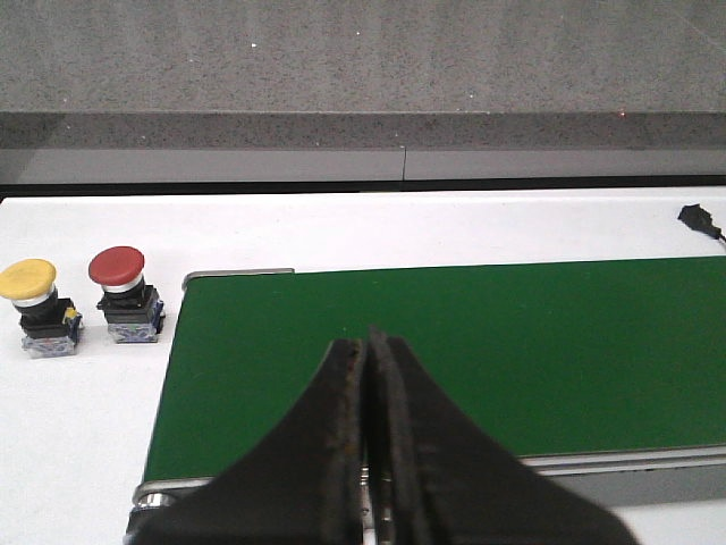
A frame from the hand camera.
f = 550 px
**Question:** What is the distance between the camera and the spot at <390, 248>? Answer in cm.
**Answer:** about 53.4 cm

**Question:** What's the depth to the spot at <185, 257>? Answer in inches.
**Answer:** about 20.4 in

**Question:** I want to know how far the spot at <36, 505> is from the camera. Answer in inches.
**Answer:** about 13.8 in

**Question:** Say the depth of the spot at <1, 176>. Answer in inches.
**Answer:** about 22.5 in

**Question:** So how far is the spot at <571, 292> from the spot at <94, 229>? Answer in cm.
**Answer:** about 43.7 cm

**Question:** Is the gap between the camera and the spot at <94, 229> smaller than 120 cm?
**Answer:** yes

